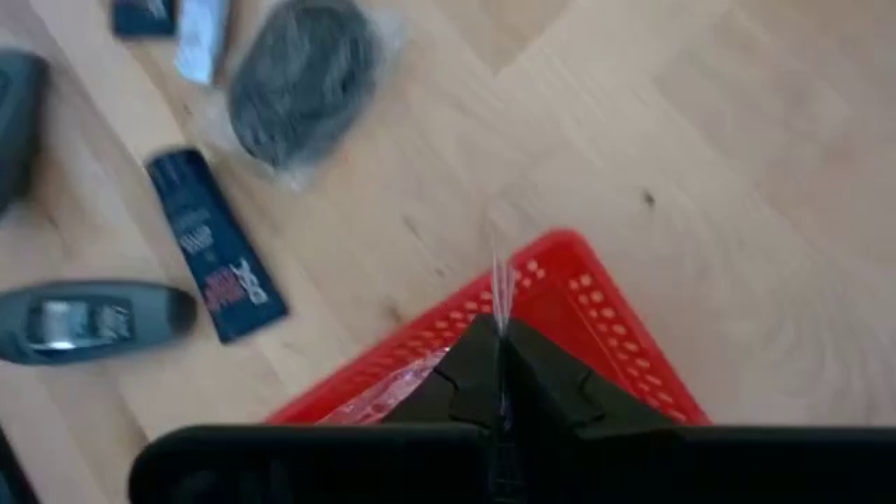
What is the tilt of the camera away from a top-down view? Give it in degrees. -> around 15 deg
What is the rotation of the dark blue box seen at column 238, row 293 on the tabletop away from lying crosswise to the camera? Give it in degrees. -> around 64 deg
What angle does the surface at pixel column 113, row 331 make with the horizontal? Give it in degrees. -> around 27 deg
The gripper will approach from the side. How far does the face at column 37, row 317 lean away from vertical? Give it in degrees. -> around 75 deg
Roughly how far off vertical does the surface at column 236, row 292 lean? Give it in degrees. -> around 75 deg
